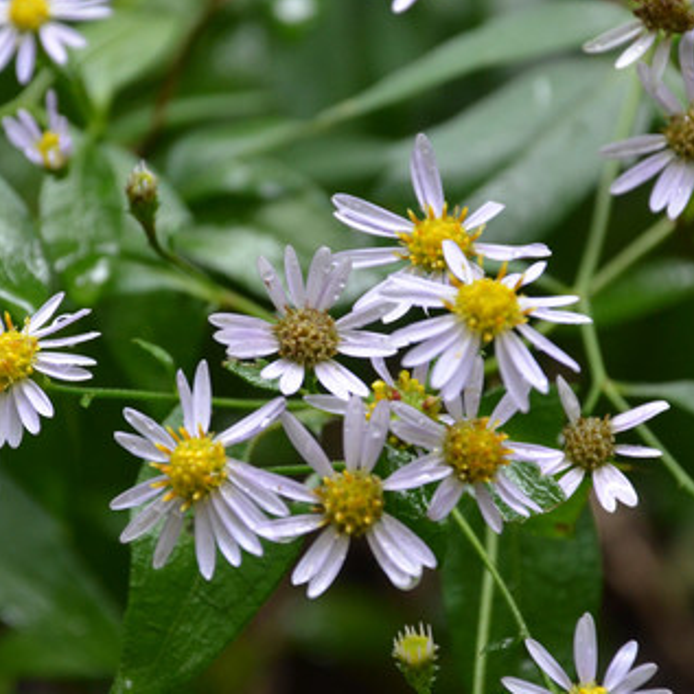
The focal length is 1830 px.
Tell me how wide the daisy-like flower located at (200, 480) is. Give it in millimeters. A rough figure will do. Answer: 23 mm
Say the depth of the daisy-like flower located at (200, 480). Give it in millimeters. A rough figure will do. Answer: 207 mm
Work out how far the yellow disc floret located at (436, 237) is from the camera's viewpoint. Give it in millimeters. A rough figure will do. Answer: 219 mm
